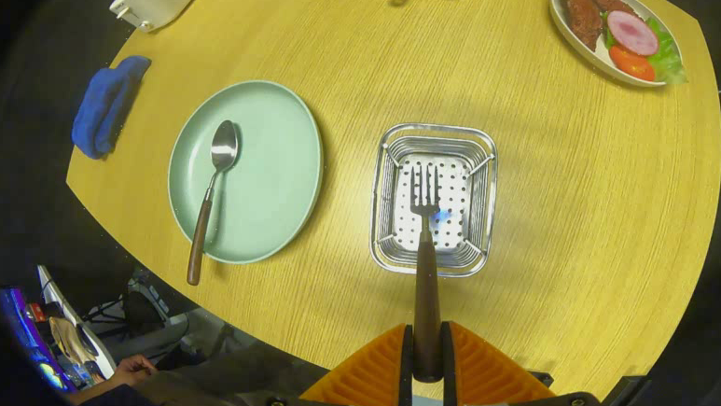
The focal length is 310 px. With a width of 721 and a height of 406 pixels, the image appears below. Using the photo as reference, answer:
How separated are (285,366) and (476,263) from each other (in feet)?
2.02

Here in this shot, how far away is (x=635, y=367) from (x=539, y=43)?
0.47m

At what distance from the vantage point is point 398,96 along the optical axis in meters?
0.30

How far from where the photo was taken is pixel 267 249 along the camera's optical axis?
0.30 m

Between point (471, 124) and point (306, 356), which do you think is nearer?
point (471, 124)

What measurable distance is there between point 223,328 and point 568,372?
153.1 centimetres

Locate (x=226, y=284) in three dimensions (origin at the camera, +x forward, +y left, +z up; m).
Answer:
(0.335, 0.167, -0.109)

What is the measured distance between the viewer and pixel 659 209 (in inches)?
8.25

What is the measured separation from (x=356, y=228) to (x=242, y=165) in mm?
157

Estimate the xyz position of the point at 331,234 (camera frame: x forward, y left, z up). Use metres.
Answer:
(0.303, 0.029, -0.036)

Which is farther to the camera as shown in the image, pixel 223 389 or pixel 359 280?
pixel 223 389

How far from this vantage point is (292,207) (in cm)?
30.4

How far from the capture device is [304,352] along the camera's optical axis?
302 mm

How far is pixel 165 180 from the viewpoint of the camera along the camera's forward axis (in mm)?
371

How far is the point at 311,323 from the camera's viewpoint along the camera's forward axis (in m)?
0.30

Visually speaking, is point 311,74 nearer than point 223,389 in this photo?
Yes

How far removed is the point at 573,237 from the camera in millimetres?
238
